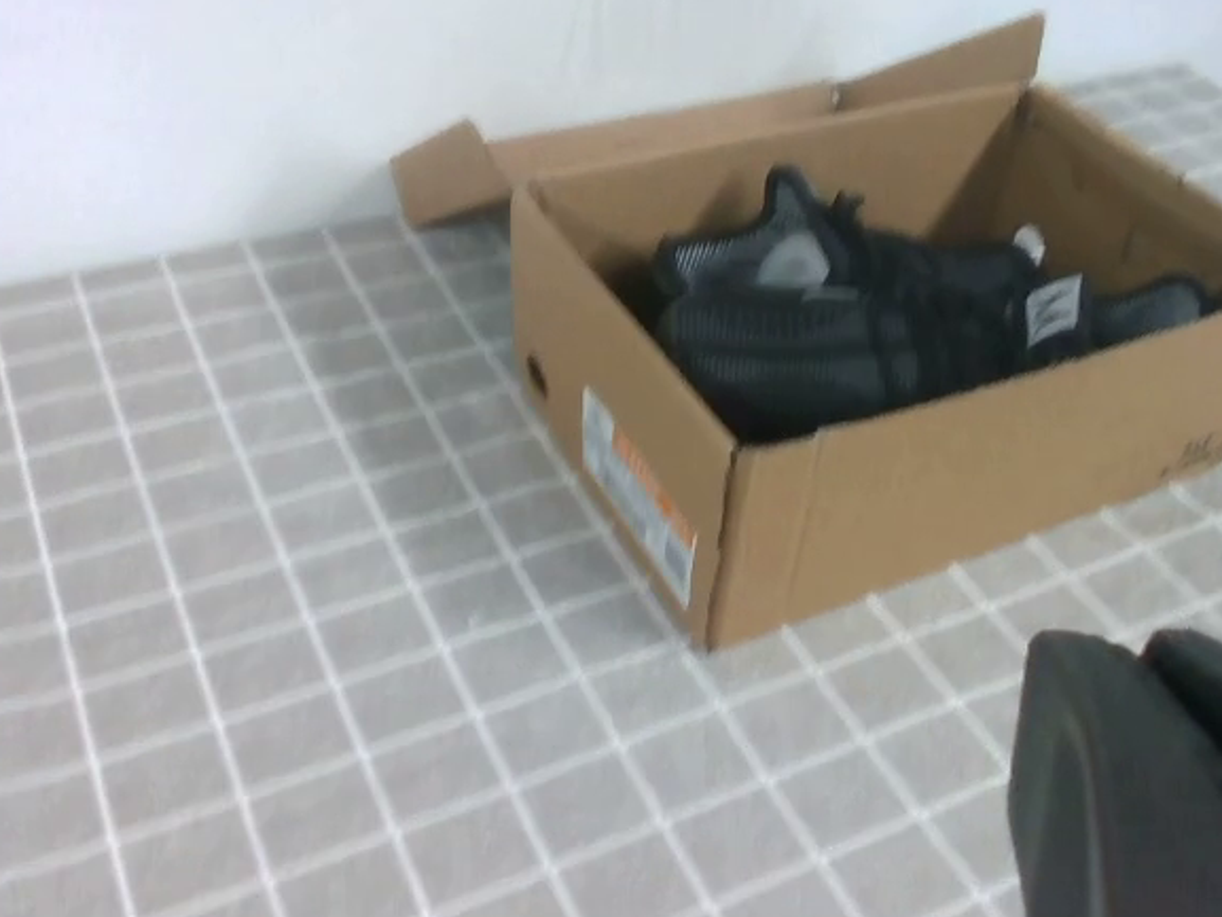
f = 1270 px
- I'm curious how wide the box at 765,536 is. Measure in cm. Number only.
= 34.9
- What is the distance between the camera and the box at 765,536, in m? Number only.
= 0.525
